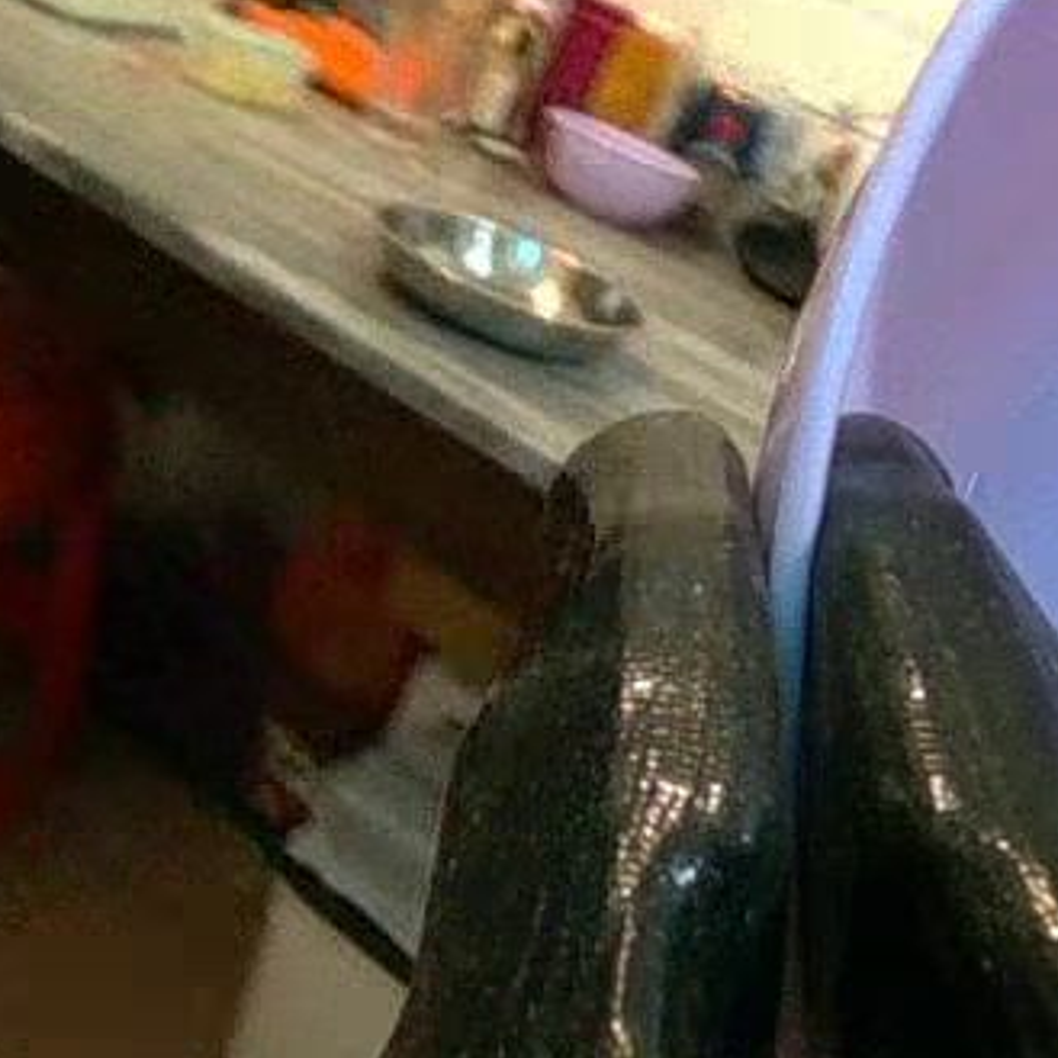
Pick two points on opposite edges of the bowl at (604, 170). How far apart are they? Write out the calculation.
True span ≈ 12.6 cm
Edge pixels: (545, 141), (681, 208)
Span in the image = sqrt((681 - 545)^2 + (208 - 141)^2) = 152 px
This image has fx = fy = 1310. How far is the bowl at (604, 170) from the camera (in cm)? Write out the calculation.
Distance from the camera = focal length * true span / span in the image = 1310 * 12.6 / 152 = 108.6 cm
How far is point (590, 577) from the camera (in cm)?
7.0
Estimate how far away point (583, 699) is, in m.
0.06
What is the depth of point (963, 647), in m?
0.07
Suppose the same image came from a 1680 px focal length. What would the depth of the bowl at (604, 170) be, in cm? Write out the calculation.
Distance from the camera = focal length * true span / span in the image = 1680 * 12.6 / 152 = 139.3 cm
